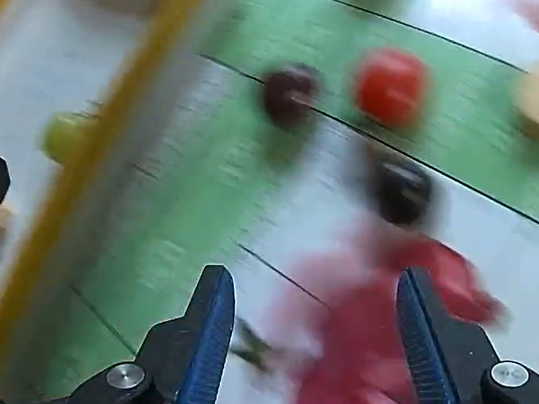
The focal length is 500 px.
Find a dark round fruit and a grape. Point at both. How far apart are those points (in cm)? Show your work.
Dark round fruit: pixel (292, 93), depth ≈ 20.7 cm
Grape: pixel (64, 134), depth ≈ 23.0 cm
Offset across the image ≈ 11.7 cm
Depth offset = 23.0 − 20.7 = 2.3 cm
Total distance = √(offset across the image² + depth offset²) = √(11.7² + 2.3²) = 11.9 cm
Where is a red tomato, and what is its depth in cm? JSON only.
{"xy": [390, 85], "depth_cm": 18.8}
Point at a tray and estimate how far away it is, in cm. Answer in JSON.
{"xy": [143, 57], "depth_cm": 20.6}
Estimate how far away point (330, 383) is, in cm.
17.0
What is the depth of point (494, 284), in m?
0.168
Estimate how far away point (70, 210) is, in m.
0.193
